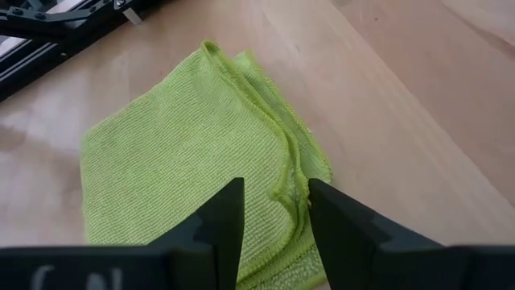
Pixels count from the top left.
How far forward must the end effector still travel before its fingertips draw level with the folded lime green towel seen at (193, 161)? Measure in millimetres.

59

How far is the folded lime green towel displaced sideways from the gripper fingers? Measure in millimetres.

left 52

